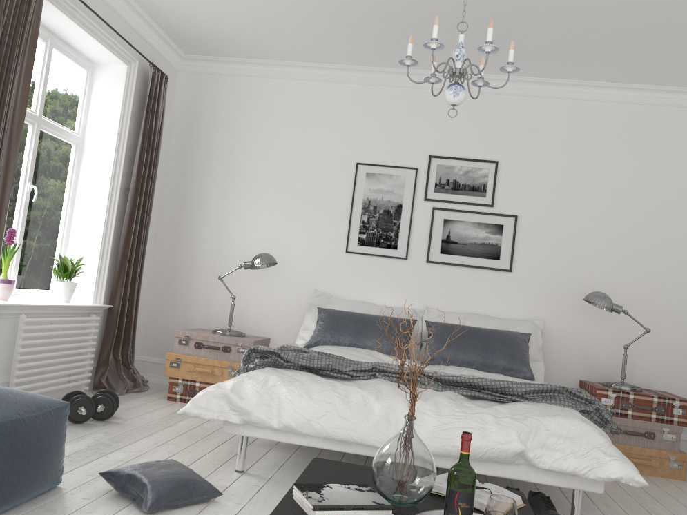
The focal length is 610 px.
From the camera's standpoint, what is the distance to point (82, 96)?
16.1 ft

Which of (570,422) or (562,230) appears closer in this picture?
(570,422)

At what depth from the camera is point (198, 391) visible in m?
4.76

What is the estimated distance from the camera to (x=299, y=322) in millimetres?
5413

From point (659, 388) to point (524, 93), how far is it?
8.82 feet

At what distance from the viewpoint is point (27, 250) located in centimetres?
447

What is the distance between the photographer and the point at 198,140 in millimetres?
5687

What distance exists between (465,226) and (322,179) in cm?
133

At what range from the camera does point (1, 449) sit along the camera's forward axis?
2.21 meters

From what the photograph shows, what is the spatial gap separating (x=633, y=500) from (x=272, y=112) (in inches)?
163

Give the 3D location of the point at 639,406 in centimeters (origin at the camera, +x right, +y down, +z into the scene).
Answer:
(207, 105, 429)

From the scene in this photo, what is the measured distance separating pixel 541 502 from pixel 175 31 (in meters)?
4.49

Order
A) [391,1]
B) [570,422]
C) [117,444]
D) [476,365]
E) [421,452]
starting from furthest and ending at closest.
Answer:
[476,365], [391,1], [117,444], [570,422], [421,452]

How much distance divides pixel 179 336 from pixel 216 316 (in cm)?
73

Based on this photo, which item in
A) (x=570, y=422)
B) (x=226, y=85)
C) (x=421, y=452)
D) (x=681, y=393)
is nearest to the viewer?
(x=421, y=452)

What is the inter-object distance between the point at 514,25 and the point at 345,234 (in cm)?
216

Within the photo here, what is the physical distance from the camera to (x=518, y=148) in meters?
5.28

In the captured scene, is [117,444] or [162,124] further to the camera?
[162,124]

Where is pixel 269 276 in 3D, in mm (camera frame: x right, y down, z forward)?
(-662, 170, 5485)

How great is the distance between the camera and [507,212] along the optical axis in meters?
5.25

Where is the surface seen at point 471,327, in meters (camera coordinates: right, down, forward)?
(1.00, 0.54, 4.76)

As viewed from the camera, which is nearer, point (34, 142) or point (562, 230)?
point (34, 142)

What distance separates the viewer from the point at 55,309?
166 inches
